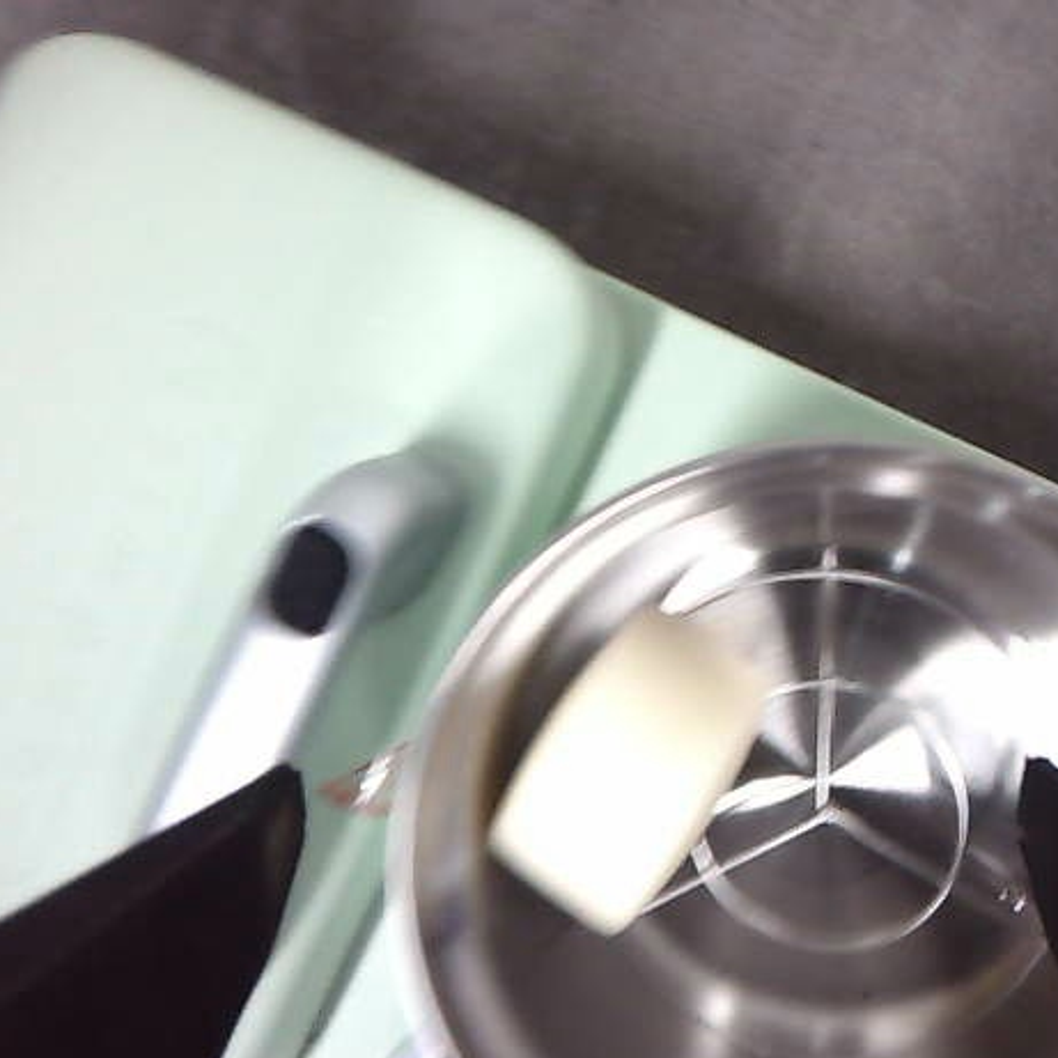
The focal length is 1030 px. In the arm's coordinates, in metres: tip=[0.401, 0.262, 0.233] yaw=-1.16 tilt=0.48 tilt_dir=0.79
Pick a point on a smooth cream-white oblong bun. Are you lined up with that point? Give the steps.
Smooth cream-white oblong bun: at (625, 769)
Where the gripper would land: (734, 735)
Gap right in the picture ~ -0.020 m
Gap up in the picture ~ -0.006 m
Picture right, in the arm's axes = (cos(yaw), sin(yaw)) = (cos(-1.16), sin(-1.16)) = (0.399, -0.917)
Picture up, in the arm's axes = (-sin(yaw), cos(yaw)) = (0.917, 0.399)
Move = gap right * picture right + gap up * picture up = -0.020 * (0.399, -0.917) + (-0.006) * (0.917, 0.399) = (-0.013, 0.016) m
Goal = tip + move = (0.401, 0.262) + (-0.013, 0.016) = (0.388, 0.278) m
Length of the move = sqrt((-0.013)**2 + 0.016**2) = 0.021 m
Lined up (within 0.02 m)? 0.021 >= 0.02, so no
